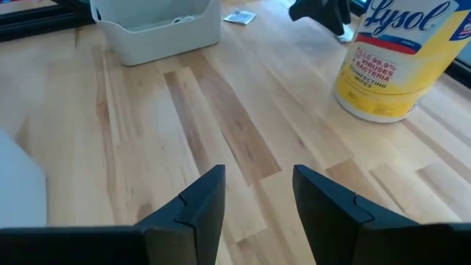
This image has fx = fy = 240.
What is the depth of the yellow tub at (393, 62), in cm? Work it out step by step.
True span ≈ 9.7 cm
Edges: (354, 34), (443, 71)
Span in pixels = √((443 - 354)² + (71 - 34)²) = 96 px
Distance from the camera = focal length × true span / span in pixels = 240 × 9.7 / 96 = 24.2 cm
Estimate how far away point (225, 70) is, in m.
0.38
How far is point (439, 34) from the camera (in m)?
0.21
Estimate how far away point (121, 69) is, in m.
0.39
